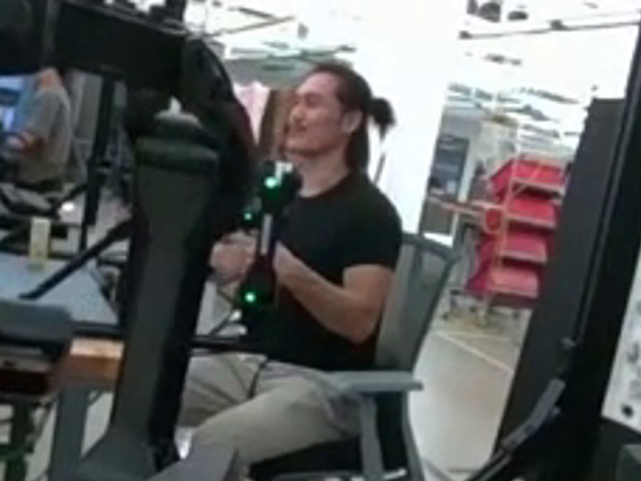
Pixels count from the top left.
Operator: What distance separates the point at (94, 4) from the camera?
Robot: Around 1.6 ft.
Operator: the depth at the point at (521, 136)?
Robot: Around 17.2 ft.
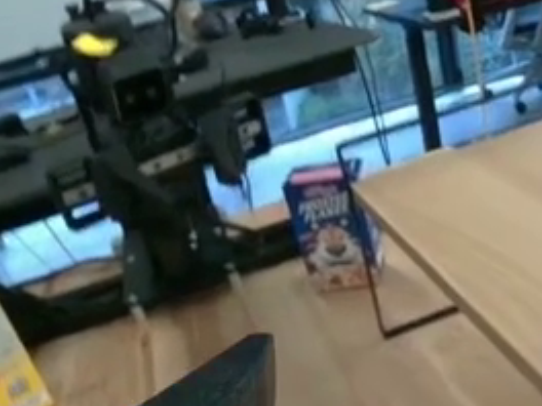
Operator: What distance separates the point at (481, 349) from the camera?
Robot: Around 1.7 ft.
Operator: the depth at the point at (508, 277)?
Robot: Around 1.1 ft.
